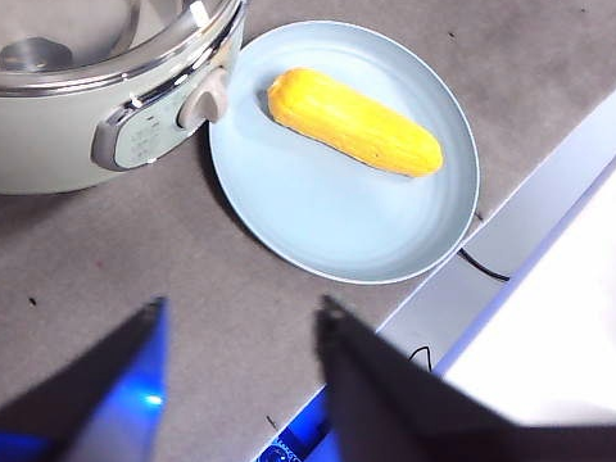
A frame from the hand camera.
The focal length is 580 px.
<question>Estimate the physical length of the corn from the picture. (in cm) No need to be exact.</question>
<answer>13</answer>
<question>How wide is the corn from the gripper's point of view, in cm? No need to be exact.</question>
<answer>4</answer>
<question>Work out how far the plate at pixel [350, 222] is from the corn at pixel [311, 102]. (in cm) No need to be exact.</question>
<answer>9</answer>
